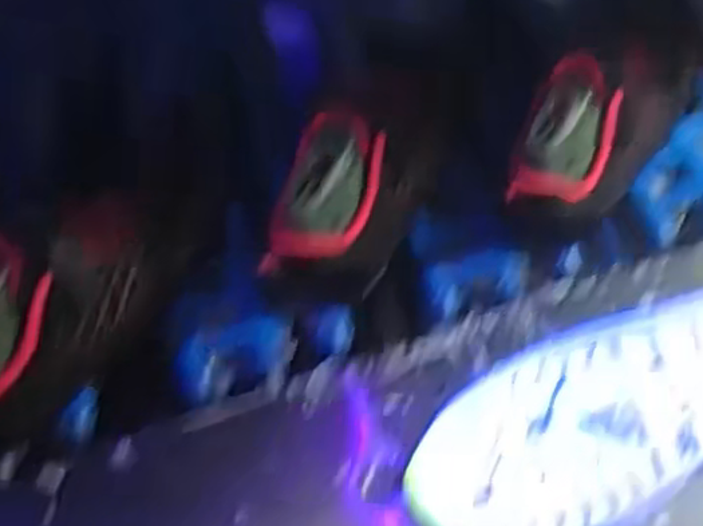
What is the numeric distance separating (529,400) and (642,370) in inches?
2.27

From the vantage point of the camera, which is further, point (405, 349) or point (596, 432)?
point (405, 349)

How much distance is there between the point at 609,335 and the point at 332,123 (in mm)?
189

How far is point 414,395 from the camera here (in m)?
0.460

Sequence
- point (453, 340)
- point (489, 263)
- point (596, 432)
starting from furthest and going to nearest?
1. point (489, 263)
2. point (453, 340)
3. point (596, 432)

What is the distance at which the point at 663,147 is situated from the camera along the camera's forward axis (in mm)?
540

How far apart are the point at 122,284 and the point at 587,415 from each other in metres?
0.261

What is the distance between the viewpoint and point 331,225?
49.3 centimetres

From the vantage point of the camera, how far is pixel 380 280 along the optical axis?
1.771 feet

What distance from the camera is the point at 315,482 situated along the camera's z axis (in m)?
0.447

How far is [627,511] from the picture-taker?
0.403 m

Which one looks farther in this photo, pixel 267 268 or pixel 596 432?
pixel 267 268

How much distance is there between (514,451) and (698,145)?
0.244 metres

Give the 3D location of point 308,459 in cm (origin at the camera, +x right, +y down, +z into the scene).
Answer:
(-1.7, 9.4, 45.3)

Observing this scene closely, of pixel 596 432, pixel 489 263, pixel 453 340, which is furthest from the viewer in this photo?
pixel 489 263

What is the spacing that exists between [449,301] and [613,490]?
15.5 cm

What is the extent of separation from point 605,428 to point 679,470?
0.126 ft

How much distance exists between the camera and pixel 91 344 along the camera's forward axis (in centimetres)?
51.3

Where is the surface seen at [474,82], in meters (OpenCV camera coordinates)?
(0.091, -0.132, 0.647)

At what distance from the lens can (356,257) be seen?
505 mm

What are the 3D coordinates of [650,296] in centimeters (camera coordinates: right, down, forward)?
(15.8, 1.8, 45.9)

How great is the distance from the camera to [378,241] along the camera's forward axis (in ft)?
1.683

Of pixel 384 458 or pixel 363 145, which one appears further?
pixel 363 145
